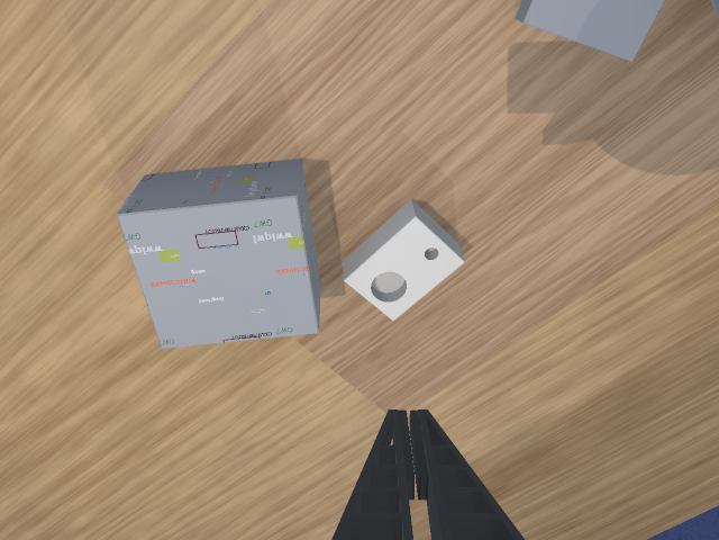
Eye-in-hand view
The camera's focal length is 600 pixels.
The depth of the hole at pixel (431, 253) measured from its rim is 1.0 centimetres.
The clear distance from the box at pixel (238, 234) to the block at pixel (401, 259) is 1.6 centimetres.
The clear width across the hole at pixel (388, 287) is 2.2 centimetres.
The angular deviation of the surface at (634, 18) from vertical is 90 deg.
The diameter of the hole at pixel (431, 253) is 0.9 centimetres.
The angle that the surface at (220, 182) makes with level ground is 90 deg.
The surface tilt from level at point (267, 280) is 0 deg.
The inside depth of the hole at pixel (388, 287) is 1.1 centimetres.
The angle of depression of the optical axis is 59 deg.
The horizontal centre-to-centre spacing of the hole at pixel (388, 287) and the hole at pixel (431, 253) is 3.4 centimetres.
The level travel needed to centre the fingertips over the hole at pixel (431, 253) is 7.7 centimetres.
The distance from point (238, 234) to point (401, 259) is 10.1 centimetres.
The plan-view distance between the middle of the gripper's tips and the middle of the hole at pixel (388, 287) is 9.0 centimetres.
